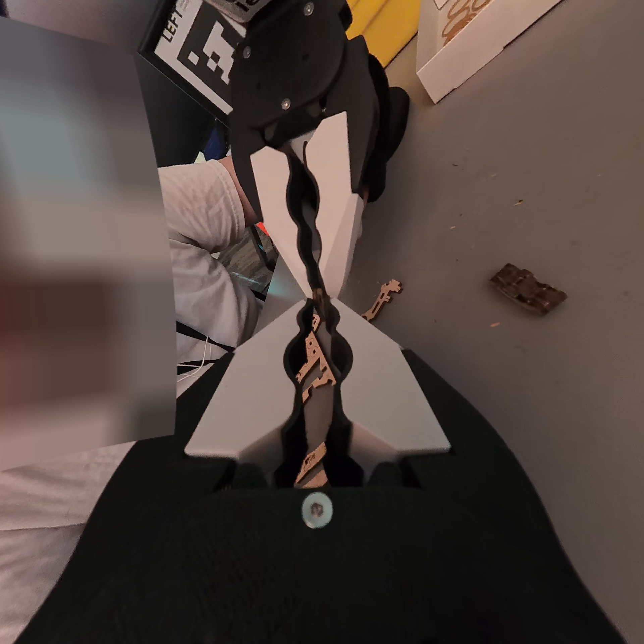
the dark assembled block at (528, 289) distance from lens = 122 millimeters
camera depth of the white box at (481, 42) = 212 millimeters
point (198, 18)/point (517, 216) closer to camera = point (517, 216)
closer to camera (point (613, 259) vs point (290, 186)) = point (613, 259)
